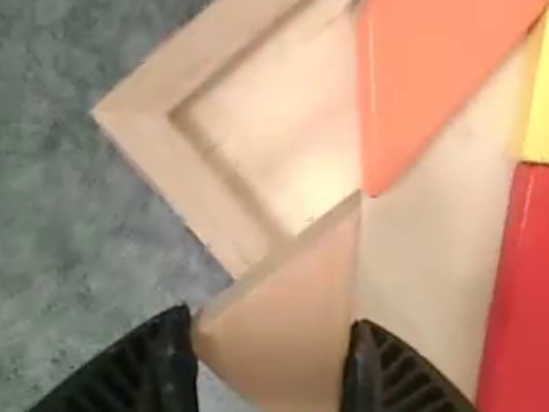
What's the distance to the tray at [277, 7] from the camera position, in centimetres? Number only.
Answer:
13.6
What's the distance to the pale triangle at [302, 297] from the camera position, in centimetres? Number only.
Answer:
11.7
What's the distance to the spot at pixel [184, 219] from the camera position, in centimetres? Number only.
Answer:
14.5
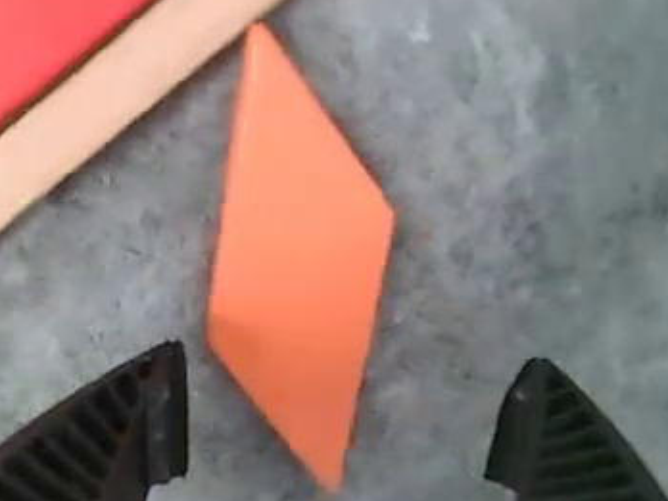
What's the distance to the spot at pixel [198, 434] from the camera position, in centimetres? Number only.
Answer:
14.5
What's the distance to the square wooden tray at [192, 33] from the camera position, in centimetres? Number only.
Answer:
12.0
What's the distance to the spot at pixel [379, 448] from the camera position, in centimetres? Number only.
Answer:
15.4
